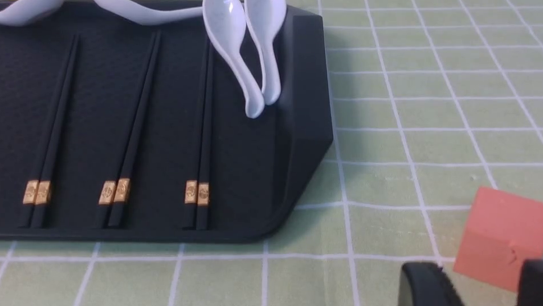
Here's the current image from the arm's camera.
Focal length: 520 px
How much distance separates the camera from point <387, 127>, in mm? No need to be exact. Tell me briefly.
=> Its depth is about 389 mm.
Point <42, 229> is how far from the camera, in mm? No need to be exact. Tell me briefly.
=> Depth: 306 mm.
Which is closer to where the photo was taken from, point <530, 36> or the orange cube at pixel <502, 235>? Tell me briefly.
=> The orange cube at pixel <502, 235>.
